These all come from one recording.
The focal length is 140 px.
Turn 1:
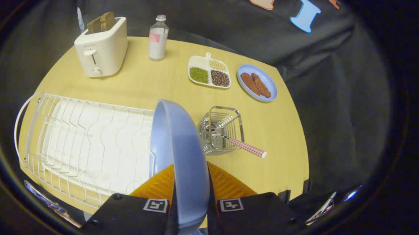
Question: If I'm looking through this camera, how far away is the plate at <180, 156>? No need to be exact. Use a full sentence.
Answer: In this image, the depth of the plate at <180, 156> is roughly 9 cm.

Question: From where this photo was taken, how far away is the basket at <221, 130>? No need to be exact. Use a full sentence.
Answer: The basket at <221, 130> lies at roughly 35 cm from the camera.

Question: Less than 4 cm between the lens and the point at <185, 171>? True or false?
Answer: false

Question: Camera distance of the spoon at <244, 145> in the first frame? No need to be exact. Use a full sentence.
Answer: The camera sees the spoon at <244, 145> in the first frame at a depth of 24 cm.

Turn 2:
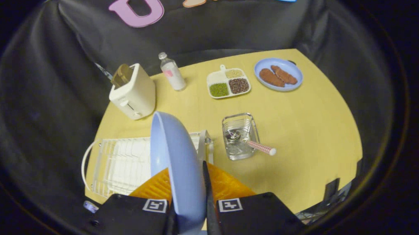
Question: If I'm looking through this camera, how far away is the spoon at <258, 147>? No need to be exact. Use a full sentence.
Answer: The spoon at <258, 147> lies at roughly 24 cm from the camera.

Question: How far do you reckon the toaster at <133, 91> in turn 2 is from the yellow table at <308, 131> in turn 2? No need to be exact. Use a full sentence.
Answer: The straight-line distance between the toaster at <133, 91> in turn 2 and the yellow table at <308, 131> in turn 2 is 60 cm.

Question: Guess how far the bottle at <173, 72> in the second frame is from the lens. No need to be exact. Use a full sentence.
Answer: The depth of the bottle at <173, 72> in the second frame is 47 cm.

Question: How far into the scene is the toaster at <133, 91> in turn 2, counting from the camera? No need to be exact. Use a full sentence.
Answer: Measured from the camera, the toaster at <133, 91> in turn 2 is 41 cm away.

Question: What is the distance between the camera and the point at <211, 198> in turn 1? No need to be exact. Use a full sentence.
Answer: The distance from the camera to the point at <211, 198> in turn 1 is 8 cm.

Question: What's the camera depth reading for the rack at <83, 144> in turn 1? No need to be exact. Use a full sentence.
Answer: The rack at <83, 144> in turn 1 is at a depth of 23 cm.

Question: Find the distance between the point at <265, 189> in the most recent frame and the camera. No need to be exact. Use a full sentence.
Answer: The range from the camera to the point at <265, 189> in the most recent frame is 30 cm.

